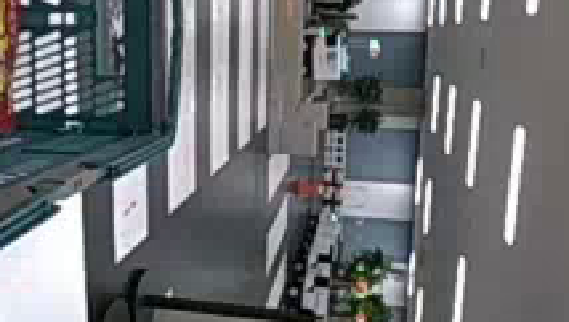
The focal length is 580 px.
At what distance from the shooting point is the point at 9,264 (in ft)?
1.634

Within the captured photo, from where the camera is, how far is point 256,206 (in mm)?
6189

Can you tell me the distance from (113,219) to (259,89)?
3.541 metres

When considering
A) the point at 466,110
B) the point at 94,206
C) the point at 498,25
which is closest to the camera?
the point at 94,206

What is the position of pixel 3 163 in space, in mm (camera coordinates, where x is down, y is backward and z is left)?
(2, -329, 168)

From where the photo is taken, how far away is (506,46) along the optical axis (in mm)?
7059

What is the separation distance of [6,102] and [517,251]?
641.0 centimetres

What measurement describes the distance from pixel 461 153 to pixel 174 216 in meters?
6.975

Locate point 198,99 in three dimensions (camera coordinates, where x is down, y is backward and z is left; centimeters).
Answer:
(-40.0, -371.4, 56.7)

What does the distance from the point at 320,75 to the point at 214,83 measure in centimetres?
525.7

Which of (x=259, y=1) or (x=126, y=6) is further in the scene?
(x=259, y=1)

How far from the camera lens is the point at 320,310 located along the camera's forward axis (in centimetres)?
964.3

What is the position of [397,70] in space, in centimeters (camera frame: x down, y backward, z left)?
(-200.0, -1300.5, -243.9)

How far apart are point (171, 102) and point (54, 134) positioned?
9.8 centimetres

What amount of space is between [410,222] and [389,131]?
6.670 feet

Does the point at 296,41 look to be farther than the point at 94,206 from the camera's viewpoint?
Yes

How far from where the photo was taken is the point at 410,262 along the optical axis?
13109 mm

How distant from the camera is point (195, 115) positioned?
3691 mm

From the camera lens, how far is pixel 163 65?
45.5cm

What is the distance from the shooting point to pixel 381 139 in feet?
43.174

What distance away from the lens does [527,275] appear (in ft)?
18.925

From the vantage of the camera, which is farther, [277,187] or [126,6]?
[277,187]

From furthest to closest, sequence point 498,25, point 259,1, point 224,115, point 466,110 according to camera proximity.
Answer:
point 466,110 → point 498,25 → point 259,1 → point 224,115
